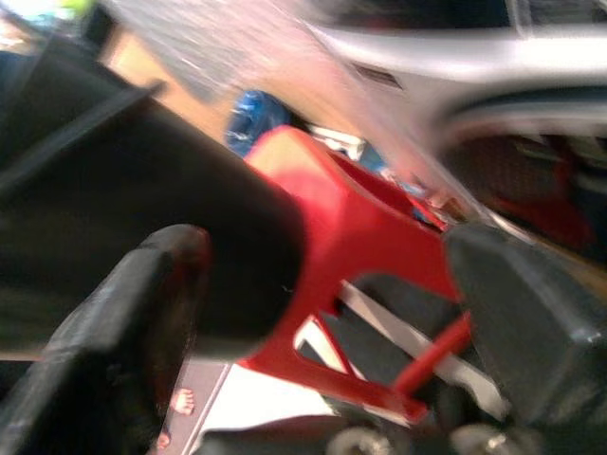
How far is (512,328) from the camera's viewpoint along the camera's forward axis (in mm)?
73

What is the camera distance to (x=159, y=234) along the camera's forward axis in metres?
0.088

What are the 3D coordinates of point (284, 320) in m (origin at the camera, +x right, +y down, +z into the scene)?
(-0.023, 0.111, 0.436)

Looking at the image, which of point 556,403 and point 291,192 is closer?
point 556,403

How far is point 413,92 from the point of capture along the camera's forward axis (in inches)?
10.75

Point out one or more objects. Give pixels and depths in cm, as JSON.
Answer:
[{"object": "red stool", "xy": [370, 238], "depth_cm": 43.1}]

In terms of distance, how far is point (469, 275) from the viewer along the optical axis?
0.088m

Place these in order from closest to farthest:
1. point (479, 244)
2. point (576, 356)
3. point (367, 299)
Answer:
point (576, 356)
point (479, 244)
point (367, 299)

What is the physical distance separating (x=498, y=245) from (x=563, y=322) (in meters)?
0.021

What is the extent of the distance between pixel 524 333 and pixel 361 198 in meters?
0.349

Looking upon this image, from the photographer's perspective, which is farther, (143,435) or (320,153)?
(320,153)

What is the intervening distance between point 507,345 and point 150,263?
71 millimetres

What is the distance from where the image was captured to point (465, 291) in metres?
0.091

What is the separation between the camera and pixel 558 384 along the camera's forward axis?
63 millimetres

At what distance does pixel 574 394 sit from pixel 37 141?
0.275 meters

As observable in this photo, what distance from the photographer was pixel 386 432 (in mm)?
75

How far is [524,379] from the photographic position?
2.78 inches

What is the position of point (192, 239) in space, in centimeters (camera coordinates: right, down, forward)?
(-2.6, 0.4, 8.8)
